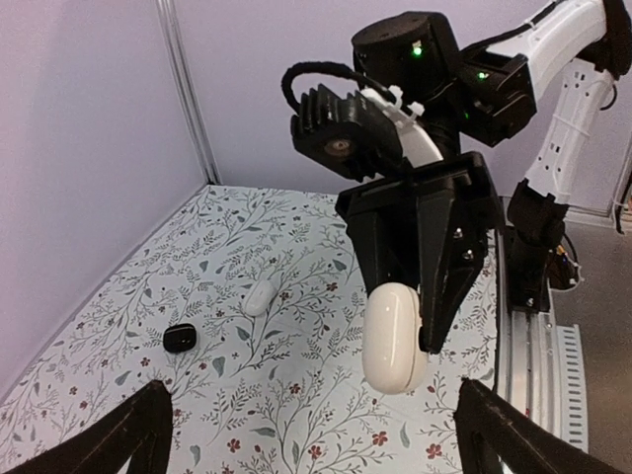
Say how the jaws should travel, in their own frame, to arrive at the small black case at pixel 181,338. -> left: 19.4 cm, then down: 24.5 cm, then forward: 27.7 cm
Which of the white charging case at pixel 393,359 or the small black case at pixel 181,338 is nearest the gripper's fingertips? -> white charging case
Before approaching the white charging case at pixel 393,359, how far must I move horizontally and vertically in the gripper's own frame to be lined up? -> right: 3.4 cm, then down: 2.1 cm
